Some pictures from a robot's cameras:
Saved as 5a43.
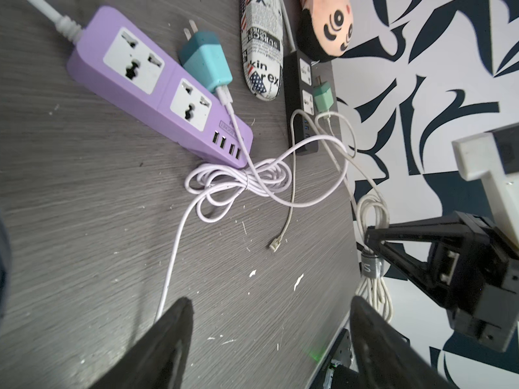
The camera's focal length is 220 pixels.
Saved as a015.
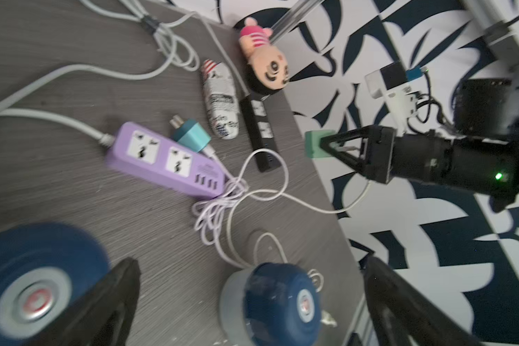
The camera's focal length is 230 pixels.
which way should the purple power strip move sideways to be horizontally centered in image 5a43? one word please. right
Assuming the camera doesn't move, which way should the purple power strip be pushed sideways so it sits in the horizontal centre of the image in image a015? right
